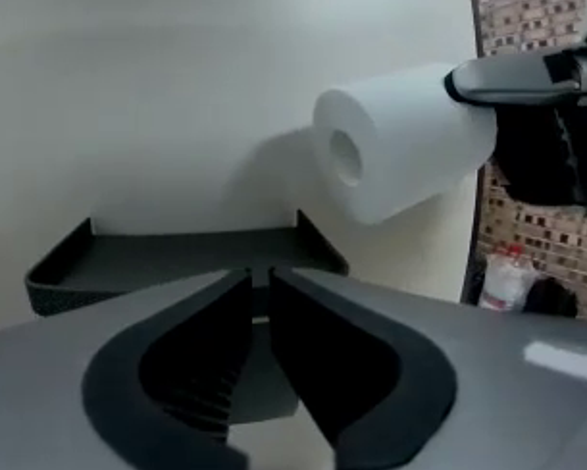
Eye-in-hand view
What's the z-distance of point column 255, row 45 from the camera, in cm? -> 19.6 centimetres
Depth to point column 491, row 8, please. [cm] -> 137.0 centimetres
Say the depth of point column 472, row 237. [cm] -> 33.6 centimetres
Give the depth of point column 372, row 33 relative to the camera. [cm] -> 22.0 centimetres
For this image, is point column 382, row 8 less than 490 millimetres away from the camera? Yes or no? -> yes
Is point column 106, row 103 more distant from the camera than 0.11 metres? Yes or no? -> yes
